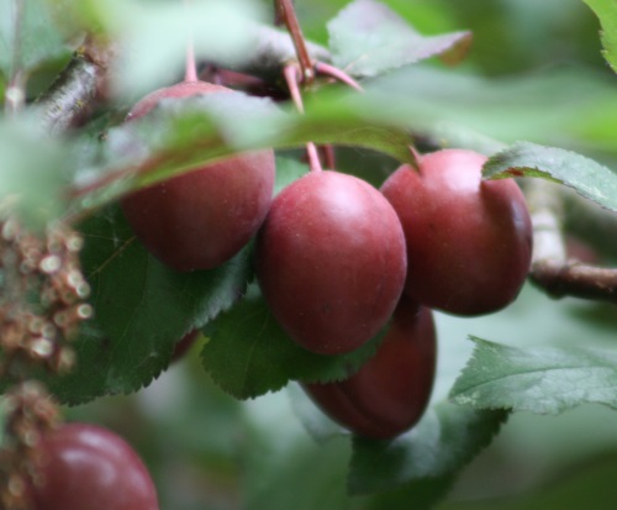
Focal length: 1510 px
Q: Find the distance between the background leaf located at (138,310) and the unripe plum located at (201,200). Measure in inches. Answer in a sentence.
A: The direct distance between the background leaf located at (138,310) and the unripe plum located at (201,200) works out to 1.6 inches.
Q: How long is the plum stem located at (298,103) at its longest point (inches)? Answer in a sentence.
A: End to end, the plum stem located at (298,103) spans about 0.8 inches.
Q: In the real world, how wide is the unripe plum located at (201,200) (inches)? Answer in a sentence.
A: The physical width of the unripe plum located at (201,200) comes out to 1.1 inches.
